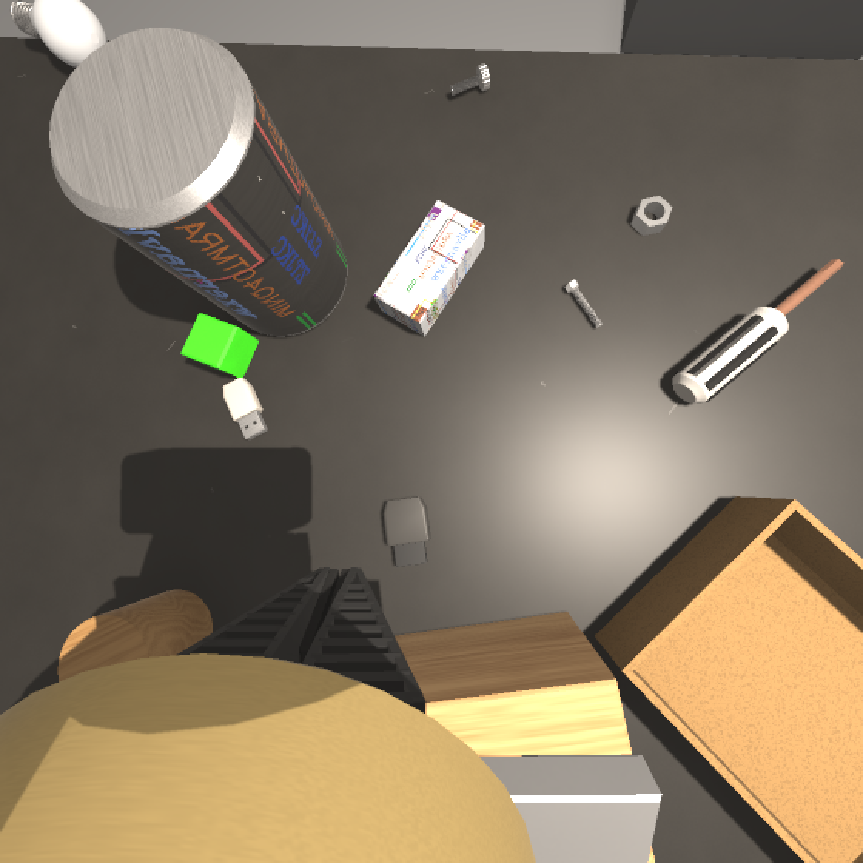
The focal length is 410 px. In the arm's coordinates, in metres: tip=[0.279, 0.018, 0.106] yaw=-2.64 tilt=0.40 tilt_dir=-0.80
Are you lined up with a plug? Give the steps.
Plug: at (407, 530)
Going straight down, the gripper lands at: (406, 536)
Offset right in the image ≈ 0.001 m
Offset up in the image ≈ 0.003 m
Image right, in the arm's axes = (cos(yaw), sin(yaw)) = (cos(-2.64), sin(-2.64)) = (-0.877, -0.481)
Image up, in the arm's axes = (-sin(yaw), cos(yaw)) = (0.481, -0.877)
Move = offset right * image right + offset up * image up = 0.001 * (-0.877, -0.481) + 0.003 * (0.481, -0.877) = (0.001, -0.003) m
Goal = tip + move = (0.279, 0.018) + (0.001, -0.003) = (0.280, 0.015) m
Distance to move = sqrt(0.001^2 + (-0.003)^2) = 0.003 m
Lined up (within 0.02 m)? 0.003 < 0.02, so yes
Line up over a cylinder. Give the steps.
Cylinder: at (136, 632)
Going straight down, the gripper lands at: (406, 536)
Offset right in the image ≈ -0.114 m
Offset up in the image ≈ -0.037 m
Image right, in the arm's axes = (cos(yaw), sin(yaw)) = (cos(-2.64), sin(-2.64)) = (-0.877, -0.481)
Image up, in the arm's axes = (-sin(yaw), cos(yaw)) = (0.481, -0.877)
Move = offset right * image right + offset up * image up = -0.114 * (-0.877, -0.481) + (-0.037) * (0.481, -0.877) = (0.082, 0.087) m
Goal = tip + move = (0.279, 0.018) + (0.082, 0.087) = (0.361, 0.105) m
Distance to move = sqrt(0.082^2 + 0.087^2) = 0.120 m
Lined up to begin with (within 0.02 m)? 0.120 >= 0.02, so no
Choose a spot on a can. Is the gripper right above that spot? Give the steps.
Can: at (196, 177)
Going straight down, the gripper lands at: (406, 536)
Offset right in the image ≈ -0.051 m
Offset up in the image ≈ 0.124 m
Image right, in the arm's axes = (cos(yaw), sin(yaw)) = (cos(-2.64), sin(-2.64)) = (-0.877, -0.481)
Image up, in the arm's axes = (-sin(yaw), cos(yaw)) = (0.481, -0.877)
Move = offset right * image right + offset up * image up = -0.051 * (-0.877, -0.481) + 0.124 * (0.481, -0.877) = (0.104, -0.084) m
Goal = tip + move = (0.279, 0.018) + (0.104, -0.084) = (0.383, -0.066) m
Distance to move = sqrt(0.104^2 + (-0.084)^2) = 0.134 m
Lined up (within 0.02 m)? 0.134 >= 0.02, so no
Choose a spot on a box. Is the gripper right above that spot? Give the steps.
Box: at (430, 267)
Going straight down, the gripper lands at: (406, 536)
Offset right in the image ≈ 0.014 m
Offset up in the image ≈ 0.138 m
Image right, in the arm's axes = (cos(yaw), sin(yaw)) = (cos(-2.64), sin(-2.64)) = (-0.877, -0.481)
Image up, in the arm's axes = (-sin(yaw), cos(yaw)) = (0.481, -0.877)
Move = offset right * image right + offset up * image up = 0.014 * (-0.877, -0.481) + 0.138 * (0.481, -0.877) = (0.054, -0.128) m
Goal = tip + move = (0.279, 0.018) + (0.054, -0.128) = (0.333, -0.110) m
Distance to move = sqrt(0.054^2 + (-0.128)^2) = 0.139 m
Lined up (within 0.02 m)? 0.139 >= 0.02, so no
